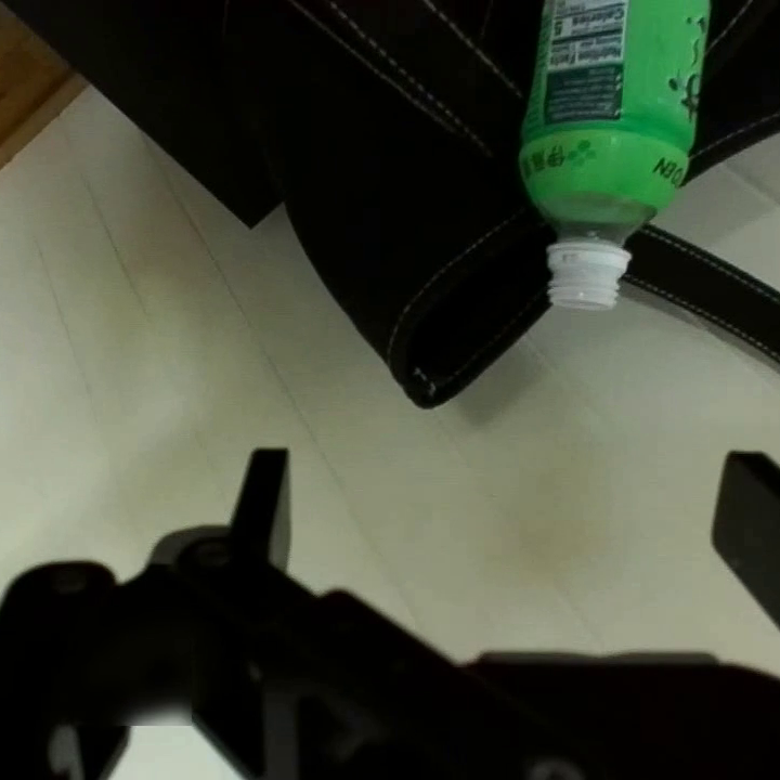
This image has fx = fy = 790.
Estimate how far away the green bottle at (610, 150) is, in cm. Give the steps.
Physical size ≈ 6.4 cm
Edge pixels: (520, 139), (690, 160)
Size in the image = √((690 - 520)² + (160 - 139)²) = 171 px
Distance from the camera = focal length × physical size / size in the image = 790 × 6.4 / 171 = 29.6 cm
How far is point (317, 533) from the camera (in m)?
0.558
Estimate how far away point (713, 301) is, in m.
0.443
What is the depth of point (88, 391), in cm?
74.1
